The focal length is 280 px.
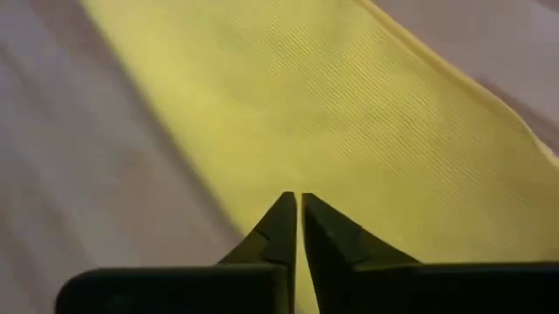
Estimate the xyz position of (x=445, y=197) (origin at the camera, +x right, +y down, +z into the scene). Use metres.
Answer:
(0.088, 0.022, 0.148)

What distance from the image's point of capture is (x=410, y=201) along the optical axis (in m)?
0.153

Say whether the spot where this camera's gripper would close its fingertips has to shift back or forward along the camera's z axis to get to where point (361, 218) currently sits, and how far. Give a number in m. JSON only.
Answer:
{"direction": "forward", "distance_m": 0.051}

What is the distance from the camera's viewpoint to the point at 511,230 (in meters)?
0.137

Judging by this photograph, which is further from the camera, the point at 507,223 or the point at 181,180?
the point at 181,180

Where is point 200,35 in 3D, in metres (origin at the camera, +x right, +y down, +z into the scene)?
(-0.058, -0.091, 0.212)

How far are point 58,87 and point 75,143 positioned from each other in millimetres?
61

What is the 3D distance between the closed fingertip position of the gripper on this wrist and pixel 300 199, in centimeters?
6.4

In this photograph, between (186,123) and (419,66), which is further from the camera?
(186,123)

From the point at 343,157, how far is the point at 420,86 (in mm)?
58

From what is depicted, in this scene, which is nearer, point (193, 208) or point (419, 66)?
point (419, 66)

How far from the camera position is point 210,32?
0.209 meters

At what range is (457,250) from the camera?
143 millimetres

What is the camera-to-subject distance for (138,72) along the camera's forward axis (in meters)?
0.227

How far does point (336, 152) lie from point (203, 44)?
12.7 cm

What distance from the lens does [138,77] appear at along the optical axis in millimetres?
227

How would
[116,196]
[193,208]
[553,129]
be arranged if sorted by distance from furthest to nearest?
1. [116,196]
2. [193,208]
3. [553,129]

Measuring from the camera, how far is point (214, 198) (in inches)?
7.56

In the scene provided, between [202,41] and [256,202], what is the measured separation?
126mm

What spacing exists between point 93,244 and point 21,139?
0.136 m

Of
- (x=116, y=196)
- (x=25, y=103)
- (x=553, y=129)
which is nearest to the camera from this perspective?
(x=553, y=129)

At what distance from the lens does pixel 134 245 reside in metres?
0.209

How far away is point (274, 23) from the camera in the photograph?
0.193 meters

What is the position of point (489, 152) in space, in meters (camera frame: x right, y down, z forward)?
(0.108, -0.002, 0.144)

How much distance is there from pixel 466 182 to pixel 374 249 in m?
0.110

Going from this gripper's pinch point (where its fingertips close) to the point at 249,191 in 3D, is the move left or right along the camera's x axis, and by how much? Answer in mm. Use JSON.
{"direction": "left", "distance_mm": 29}

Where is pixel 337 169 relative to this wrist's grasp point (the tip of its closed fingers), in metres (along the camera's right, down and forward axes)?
(0.025, -0.011, 0.059)
